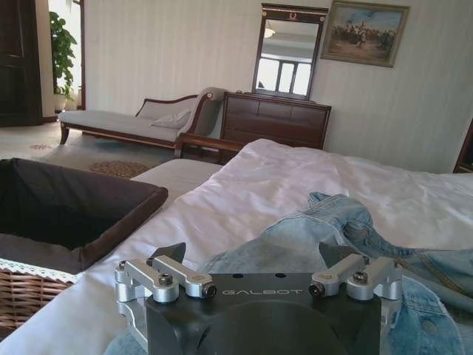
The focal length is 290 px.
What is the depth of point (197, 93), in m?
3.745
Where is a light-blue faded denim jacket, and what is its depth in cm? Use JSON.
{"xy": [337, 220], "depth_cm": 36.9}
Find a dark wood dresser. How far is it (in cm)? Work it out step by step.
Location: (293, 122)
Opposite edges: (223, 115), (326, 128)
Size in the image = √((326 − 223)² + (128 − 115)²) = 104 px
Real size ≈ 113.5 cm
Distance = focal length × real size ÷ size in the image = 290 × 113.5 ÷ 104 = 316.5 cm
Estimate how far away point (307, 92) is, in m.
3.448
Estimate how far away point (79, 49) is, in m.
3.911
